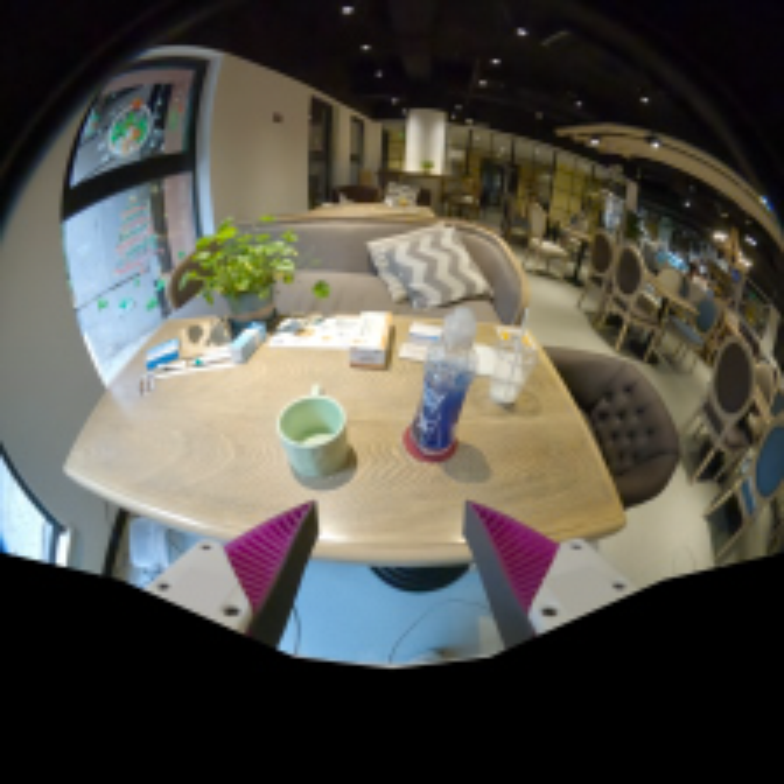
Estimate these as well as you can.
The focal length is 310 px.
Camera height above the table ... 39 centimetres
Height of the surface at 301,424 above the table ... 4 centimetres
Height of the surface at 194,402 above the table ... 0 centimetres
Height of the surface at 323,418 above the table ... 4 centimetres
